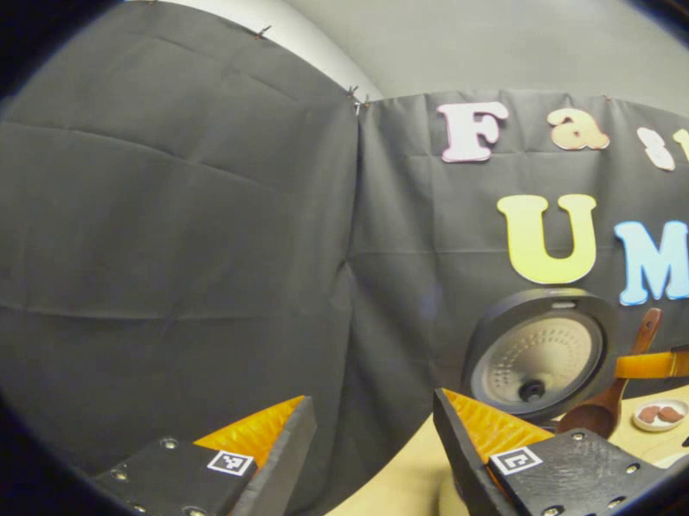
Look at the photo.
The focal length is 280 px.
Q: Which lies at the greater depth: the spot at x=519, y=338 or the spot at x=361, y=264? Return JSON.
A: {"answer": "spot at x=361, y=264"}
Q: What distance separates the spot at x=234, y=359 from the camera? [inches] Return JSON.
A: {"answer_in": 24.8}
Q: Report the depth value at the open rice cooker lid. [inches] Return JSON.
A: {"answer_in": 11.9}
